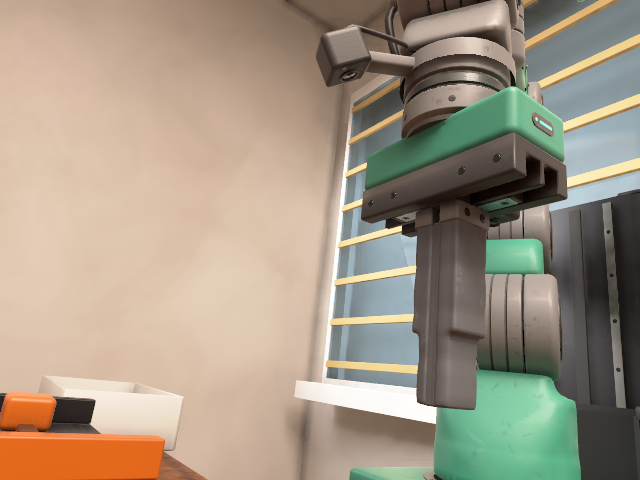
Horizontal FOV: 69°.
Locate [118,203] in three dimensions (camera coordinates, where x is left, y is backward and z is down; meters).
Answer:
(0.702, -1.610, -0.127)

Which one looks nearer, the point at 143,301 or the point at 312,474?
the point at 143,301

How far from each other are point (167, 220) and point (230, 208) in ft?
0.854

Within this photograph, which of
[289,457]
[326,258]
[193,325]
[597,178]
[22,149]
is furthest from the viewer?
[326,258]

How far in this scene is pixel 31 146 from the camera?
148.6cm

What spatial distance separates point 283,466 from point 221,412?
0.346m

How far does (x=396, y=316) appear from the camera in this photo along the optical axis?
4.730 feet

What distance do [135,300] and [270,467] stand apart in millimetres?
814

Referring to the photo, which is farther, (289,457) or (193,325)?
(289,457)

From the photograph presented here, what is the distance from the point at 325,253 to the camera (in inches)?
81.85

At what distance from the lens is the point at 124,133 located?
166.4 centimetres

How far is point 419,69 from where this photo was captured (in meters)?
0.275

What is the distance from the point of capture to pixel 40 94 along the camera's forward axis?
152.8cm

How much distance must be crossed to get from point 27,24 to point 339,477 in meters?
1.882

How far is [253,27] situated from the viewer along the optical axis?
2.077m

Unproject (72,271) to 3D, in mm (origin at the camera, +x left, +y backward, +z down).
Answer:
(798, -1491, 102)

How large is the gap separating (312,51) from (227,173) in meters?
0.827

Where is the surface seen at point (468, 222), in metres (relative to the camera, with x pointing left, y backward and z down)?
(-0.080, -0.250, -0.009)

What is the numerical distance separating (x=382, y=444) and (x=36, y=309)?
3.841 ft

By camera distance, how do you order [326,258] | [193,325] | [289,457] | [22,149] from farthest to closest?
1. [326,258]
2. [289,457]
3. [193,325]
4. [22,149]

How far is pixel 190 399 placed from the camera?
163.5cm

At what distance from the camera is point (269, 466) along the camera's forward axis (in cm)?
176.0

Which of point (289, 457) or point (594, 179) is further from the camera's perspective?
point (289, 457)
